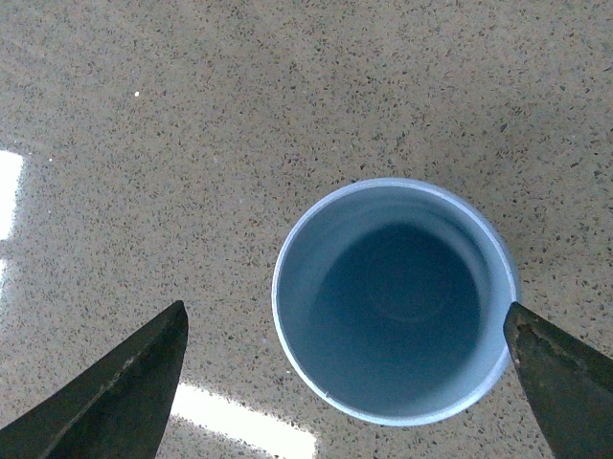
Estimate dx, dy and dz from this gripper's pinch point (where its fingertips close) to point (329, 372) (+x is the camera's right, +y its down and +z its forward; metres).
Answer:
(0.000, 0.027, 0.033)

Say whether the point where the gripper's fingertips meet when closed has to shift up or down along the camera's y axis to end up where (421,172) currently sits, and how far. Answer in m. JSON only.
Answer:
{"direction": "up", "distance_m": 0.057}

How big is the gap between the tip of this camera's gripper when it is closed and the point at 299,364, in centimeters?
3.5

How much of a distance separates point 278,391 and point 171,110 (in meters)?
0.211

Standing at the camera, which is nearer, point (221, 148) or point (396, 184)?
point (396, 184)

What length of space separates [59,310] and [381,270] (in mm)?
250

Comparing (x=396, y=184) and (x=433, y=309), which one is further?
(x=433, y=309)

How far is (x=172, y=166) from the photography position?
0.275 m

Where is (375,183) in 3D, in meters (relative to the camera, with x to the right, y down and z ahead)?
(0.023, -0.017, 0.124)

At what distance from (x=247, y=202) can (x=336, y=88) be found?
0.305ft

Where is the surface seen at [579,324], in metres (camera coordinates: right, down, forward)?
(0.138, 0.045, 0.191)

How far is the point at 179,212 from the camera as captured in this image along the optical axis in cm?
27.0

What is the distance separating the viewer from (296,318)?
137mm

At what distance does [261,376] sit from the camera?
0.242 m

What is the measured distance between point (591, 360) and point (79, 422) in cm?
9.5

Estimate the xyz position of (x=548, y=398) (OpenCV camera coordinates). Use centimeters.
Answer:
(5.4, 3.6, 8.4)

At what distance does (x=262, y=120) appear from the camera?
0.256m

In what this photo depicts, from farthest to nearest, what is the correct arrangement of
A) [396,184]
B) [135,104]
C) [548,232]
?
[135,104]
[548,232]
[396,184]

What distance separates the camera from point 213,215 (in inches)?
10.30

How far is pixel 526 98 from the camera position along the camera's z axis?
0.207 metres

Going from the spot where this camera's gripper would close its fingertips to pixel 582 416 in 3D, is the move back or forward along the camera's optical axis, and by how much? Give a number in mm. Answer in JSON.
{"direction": "back", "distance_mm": 26}

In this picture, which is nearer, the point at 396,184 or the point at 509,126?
the point at 396,184

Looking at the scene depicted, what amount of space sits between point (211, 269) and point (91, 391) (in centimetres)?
19.4

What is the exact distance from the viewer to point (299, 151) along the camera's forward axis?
0.807ft

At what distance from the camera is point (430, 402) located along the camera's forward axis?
0.392 ft

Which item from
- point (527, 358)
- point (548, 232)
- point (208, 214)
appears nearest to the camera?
point (527, 358)

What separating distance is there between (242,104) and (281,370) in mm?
178
